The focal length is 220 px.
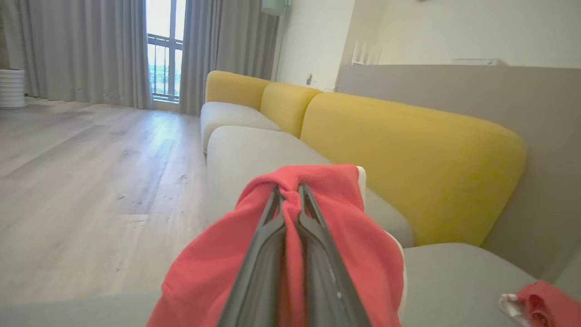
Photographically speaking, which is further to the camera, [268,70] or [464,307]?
[268,70]

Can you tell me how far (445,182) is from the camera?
2.143 feet

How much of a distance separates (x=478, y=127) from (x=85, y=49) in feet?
12.48

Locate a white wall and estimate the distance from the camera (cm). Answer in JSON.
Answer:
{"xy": [454, 31], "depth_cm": 118.2}

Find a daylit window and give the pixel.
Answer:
(164,45)

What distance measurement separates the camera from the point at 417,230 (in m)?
0.72

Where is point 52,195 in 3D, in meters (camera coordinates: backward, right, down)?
(-0.960, -1.083, 0.105)

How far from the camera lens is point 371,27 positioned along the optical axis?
1661 mm

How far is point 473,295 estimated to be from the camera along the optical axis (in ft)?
1.23

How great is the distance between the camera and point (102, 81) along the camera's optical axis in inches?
106.10

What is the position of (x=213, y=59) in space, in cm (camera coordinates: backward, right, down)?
(-302.3, -105.3, -156.6)

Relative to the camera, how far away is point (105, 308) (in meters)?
0.26

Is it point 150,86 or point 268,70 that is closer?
point 150,86

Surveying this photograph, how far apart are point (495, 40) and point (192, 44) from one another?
3.14 meters

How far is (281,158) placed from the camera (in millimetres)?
929

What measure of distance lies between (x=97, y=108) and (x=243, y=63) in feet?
6.25

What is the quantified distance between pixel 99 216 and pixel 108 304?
0.86 m

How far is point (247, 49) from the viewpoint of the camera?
123.28 inches
